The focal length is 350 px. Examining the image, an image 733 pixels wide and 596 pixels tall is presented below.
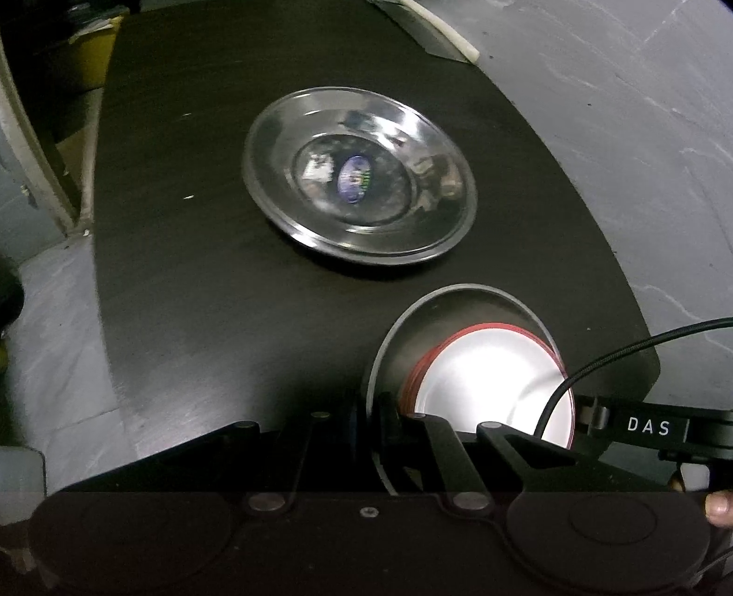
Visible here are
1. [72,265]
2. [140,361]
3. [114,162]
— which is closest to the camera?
[140,361]

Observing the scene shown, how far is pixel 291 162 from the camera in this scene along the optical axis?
229 millimetres

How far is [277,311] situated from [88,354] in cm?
93.5

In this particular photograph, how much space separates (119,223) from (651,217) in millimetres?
493

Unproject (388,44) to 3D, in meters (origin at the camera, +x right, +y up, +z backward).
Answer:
(0.028, 0.333, -0.365)

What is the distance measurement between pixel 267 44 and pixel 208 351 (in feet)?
1.110

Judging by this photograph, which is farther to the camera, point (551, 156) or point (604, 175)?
point (551, 156)

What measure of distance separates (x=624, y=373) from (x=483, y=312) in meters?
0.231

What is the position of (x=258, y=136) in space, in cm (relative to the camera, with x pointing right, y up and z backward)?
(-7.1, 10.8, -20.7)

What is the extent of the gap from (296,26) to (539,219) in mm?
370

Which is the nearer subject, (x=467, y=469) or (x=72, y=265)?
(x=467, y=469)

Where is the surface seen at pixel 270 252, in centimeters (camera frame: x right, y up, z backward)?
(-6.0, 2.9, -21.2)

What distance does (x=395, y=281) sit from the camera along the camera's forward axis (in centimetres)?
23.0

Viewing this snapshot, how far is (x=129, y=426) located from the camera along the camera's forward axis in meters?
0.149

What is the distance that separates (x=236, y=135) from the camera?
0.240 meters

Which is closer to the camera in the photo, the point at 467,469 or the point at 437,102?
the point at 467,469

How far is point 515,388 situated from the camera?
15.8 centimetres

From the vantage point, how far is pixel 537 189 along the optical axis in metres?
0.326

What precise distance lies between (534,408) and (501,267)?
0.136 m

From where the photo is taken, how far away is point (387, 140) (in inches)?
10.25

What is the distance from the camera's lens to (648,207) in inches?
11.10

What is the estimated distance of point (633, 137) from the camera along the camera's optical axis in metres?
0.268

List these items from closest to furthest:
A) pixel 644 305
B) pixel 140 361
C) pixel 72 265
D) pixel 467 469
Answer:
1. pixel 467 469
2. pixel 140 361
3. pixel 644 305
4. pixel 72 265
